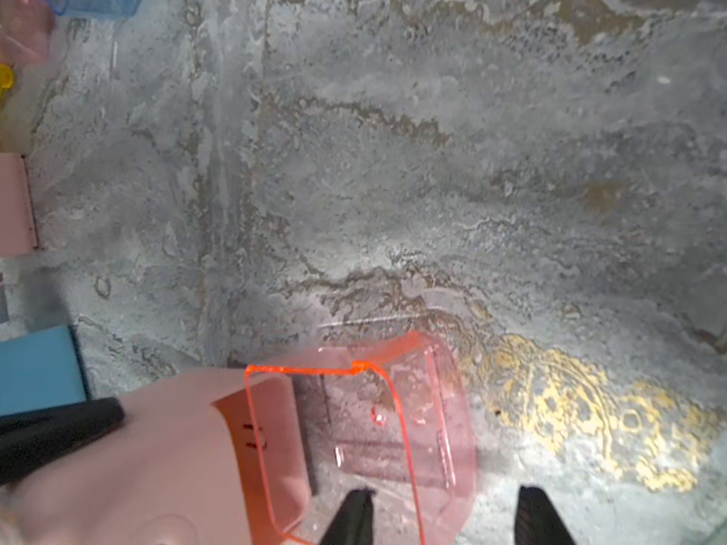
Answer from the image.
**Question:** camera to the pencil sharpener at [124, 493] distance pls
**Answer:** 145 mm

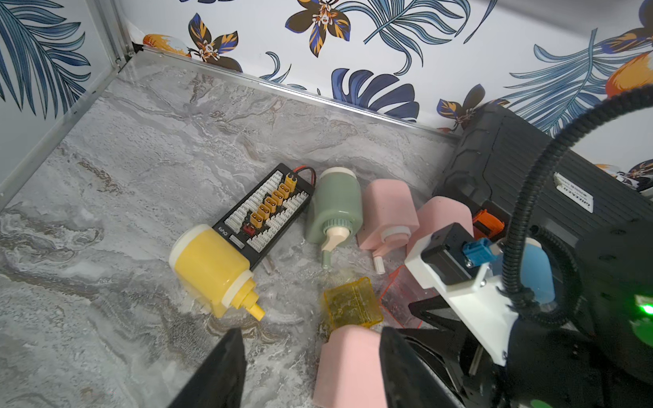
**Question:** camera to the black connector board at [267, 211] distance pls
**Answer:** 334 mm

